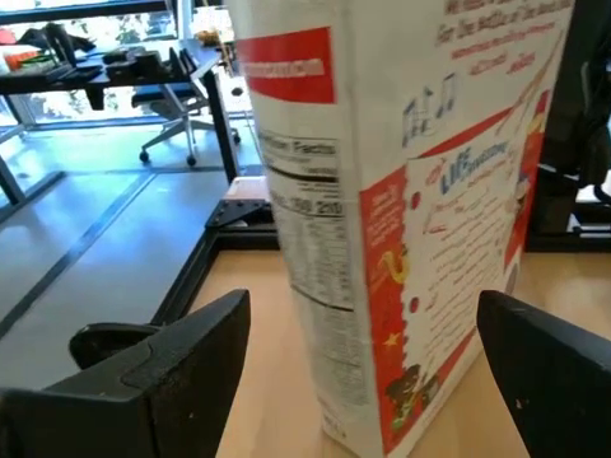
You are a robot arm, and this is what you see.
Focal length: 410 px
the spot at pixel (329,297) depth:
6.9 in
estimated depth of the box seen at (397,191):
6.2 in
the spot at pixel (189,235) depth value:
85.8 in
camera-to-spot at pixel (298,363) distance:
13.7 in
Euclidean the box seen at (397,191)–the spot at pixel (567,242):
14.1 in
